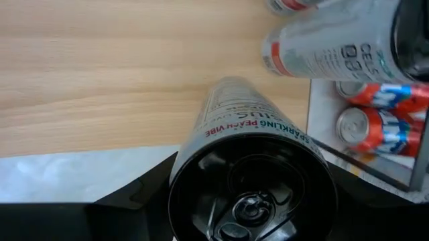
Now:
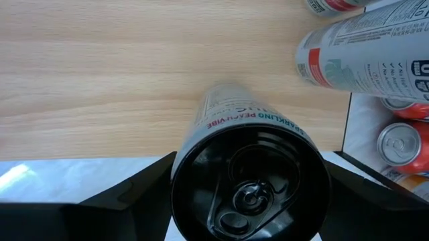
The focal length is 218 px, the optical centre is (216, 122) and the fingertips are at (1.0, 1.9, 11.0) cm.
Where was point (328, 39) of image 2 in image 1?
[285, 34]
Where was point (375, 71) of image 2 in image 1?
[319, 57]
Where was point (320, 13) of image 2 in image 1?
[278, 12]
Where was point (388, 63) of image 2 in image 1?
[326, 50]
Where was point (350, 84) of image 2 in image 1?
[303, 70]
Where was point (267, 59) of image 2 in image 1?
[239, 53]
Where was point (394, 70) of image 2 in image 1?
[331, 55]
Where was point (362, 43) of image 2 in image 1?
[310, 35]
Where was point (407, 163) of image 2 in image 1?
[360, 142]
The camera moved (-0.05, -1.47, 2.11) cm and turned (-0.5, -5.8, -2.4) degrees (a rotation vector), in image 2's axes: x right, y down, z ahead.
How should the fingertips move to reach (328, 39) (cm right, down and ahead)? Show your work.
Same point in image 1: (285, 34)
Lens distortion: small
With the camera's turn undone = (285, 34) rotated by (0.5, 5.8, 2.4) degrees = (314, 32)
Shift in x = 314 − 328 = -14 px
Pixels from centre = 314 − 216 = 98 px
Depth = (focal length × move right − pixels from centre × move ahead) / shift = (218 × (-0.05) − 98 × 2.11) / (-14) = (-10.9 − 206.78) / (-14) = -217.68 / (-14) = 15.5 cm
Right of the camera = (x − centre x) × depth / focal length = (328 − 216) × 15.5 / 218 = 8.0 cm
Down from the camera = (y − centre y) × depth / focal length = (39 − 122) × 15.5 / 218 = -5.9 cm
Offset = (right, down, depth) − fingertips = (8.0, -5.9, 15.5) − (1.0, 1.9, 11.0) = (7.0, -7.8, 4.5) cm
Between the fingers? no
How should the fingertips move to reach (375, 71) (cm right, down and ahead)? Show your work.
Same point in image 1: (319, 57)
Lens distortion: small
With the camera's turn undone = (319, 57) rotated by (0.5, 5.8, 2.4) degrees = (351, 56)
Shift in x = 351 − 375 = -24 px
Pixels from centre = 351 − 216 = 135 px
Depth = (focal length × move right − pixels from centre × move ahead) / shift = (218 × (-0.05) − 135 × 2.11) / (-24) = (-10.9 − 284.85) / (-24) = -295.75 / (-24) = 12.3 cm
Right of the camera ≈ 9.1 cm
Down from the camera ≈ -3.0 cm
Offset = (right, down, depth) − fingertips = (9.1, -3.0, 12.3) − (1.0, 1.9, 11.0) = (8.1, -4.9, 1.3) cm
Between the fingers? no
